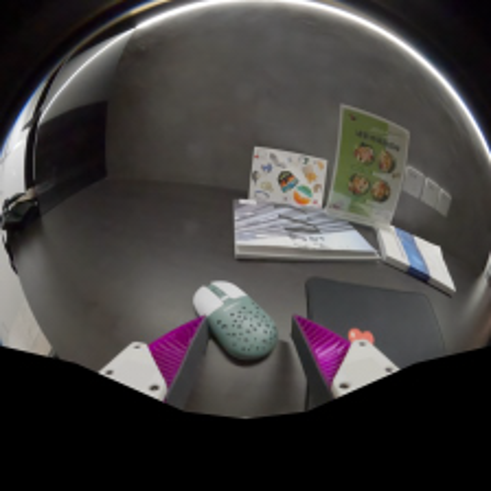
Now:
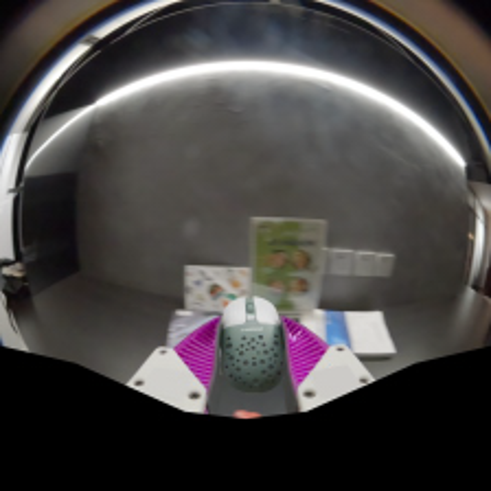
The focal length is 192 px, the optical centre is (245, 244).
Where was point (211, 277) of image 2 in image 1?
[283, 163]
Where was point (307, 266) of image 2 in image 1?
[392, 171]
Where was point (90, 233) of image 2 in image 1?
[125, 129]
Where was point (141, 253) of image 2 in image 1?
[192, 138]
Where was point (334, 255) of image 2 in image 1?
[409, 172]
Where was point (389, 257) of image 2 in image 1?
[447, 197]
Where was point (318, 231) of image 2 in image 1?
[403, 139]
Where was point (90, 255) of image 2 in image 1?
[123, 154]
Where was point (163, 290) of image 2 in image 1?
[215, 181]
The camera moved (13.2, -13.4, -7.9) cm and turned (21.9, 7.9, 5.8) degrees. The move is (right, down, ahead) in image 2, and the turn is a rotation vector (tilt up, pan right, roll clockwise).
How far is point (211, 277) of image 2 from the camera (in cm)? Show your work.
In image 1: (283, 163)
Lens distortion: too large to triangulate
Depth by eye: about 61.8 cm
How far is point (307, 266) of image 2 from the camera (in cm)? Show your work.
In image 1: (392, 171)
Lens distortion: too large to triangulate
Depth by eye: about 54.6 cm
